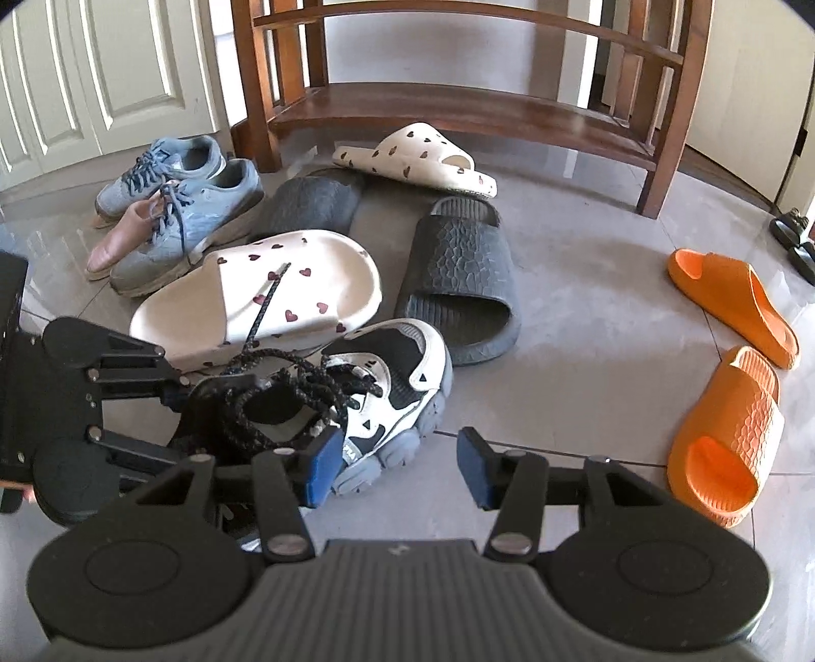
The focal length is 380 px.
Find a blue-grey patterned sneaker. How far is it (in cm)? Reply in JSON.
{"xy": [205, 212], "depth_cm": 38.4}
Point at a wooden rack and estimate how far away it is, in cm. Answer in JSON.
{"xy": [624, 134], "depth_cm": 51.3}
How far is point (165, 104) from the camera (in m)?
0.492
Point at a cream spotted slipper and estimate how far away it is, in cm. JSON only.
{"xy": [414, 155], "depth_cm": 42.9}
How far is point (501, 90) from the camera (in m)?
0.630
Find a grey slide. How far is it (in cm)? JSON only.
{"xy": [459, 283], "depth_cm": 31.3}
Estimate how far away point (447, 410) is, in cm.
29.8
